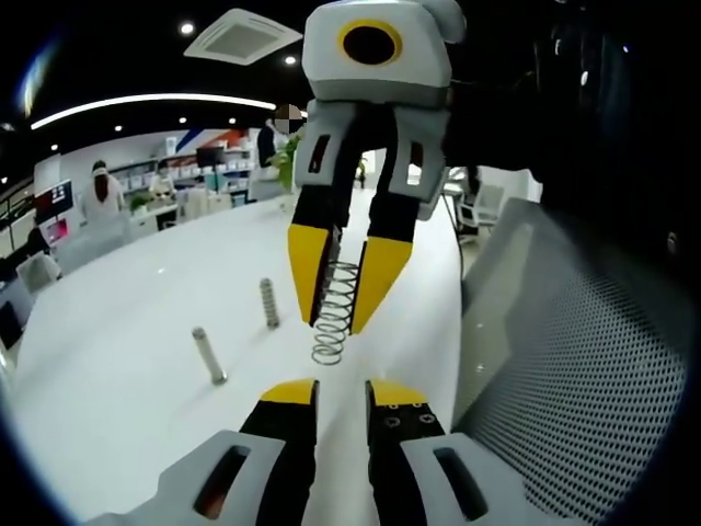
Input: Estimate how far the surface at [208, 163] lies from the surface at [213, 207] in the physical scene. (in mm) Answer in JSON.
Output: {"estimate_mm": 1681}
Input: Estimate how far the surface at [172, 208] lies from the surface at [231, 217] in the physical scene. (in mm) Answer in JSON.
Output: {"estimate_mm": 2054}
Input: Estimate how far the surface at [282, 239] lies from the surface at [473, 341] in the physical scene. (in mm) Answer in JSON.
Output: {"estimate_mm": 508}
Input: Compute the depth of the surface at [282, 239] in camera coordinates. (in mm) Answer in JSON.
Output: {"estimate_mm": 591}
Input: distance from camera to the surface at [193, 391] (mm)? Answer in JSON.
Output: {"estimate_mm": 156}
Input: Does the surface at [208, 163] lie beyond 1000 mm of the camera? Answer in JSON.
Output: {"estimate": true}
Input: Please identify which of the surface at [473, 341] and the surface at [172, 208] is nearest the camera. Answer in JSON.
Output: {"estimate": "surface at [473, 341]"}
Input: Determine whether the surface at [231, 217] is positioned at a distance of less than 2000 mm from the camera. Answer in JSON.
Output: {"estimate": true}
